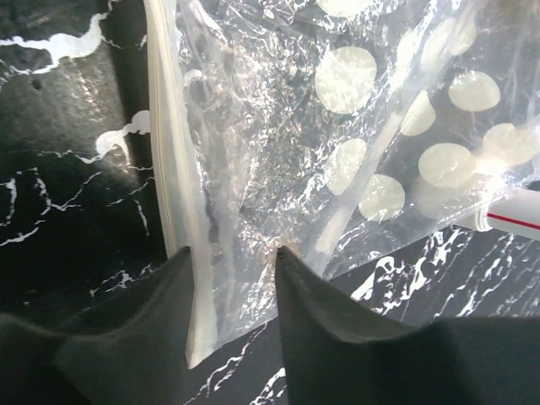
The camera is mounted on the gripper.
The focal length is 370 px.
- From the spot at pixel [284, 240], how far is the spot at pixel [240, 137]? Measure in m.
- 0.059 m
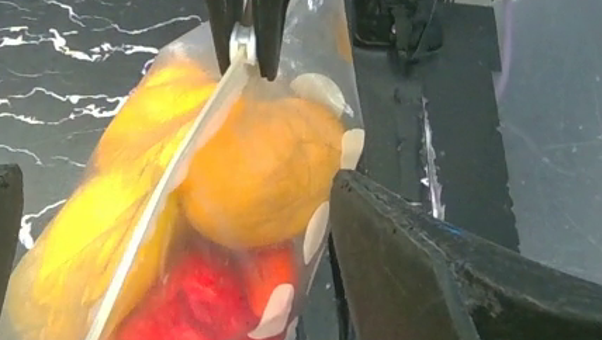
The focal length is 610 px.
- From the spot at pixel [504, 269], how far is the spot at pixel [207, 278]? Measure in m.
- 0.184 m
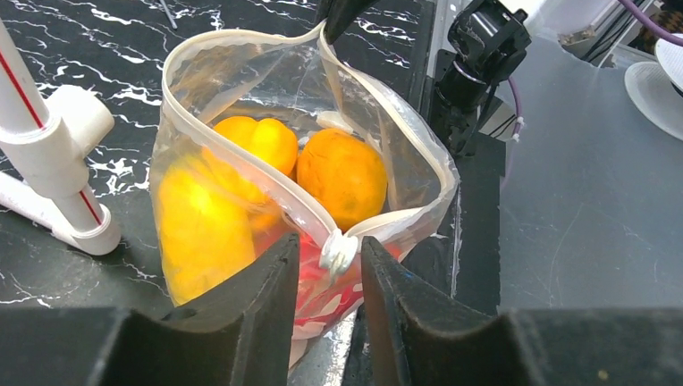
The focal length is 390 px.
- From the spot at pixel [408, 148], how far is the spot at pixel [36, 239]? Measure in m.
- 0.339 m
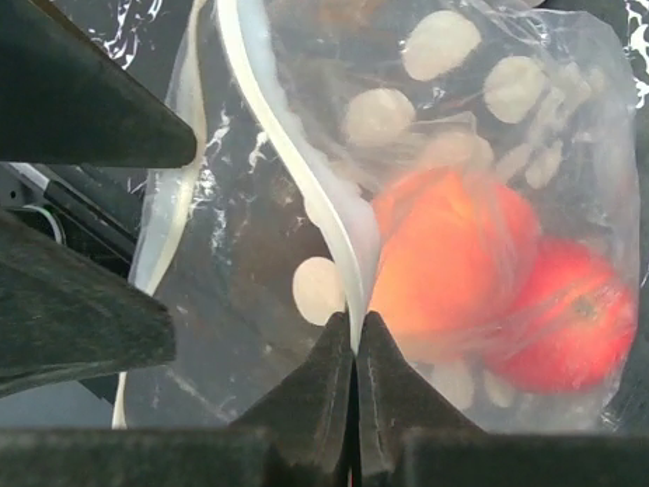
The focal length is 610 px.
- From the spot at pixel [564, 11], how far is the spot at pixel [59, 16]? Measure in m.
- 0.267 m
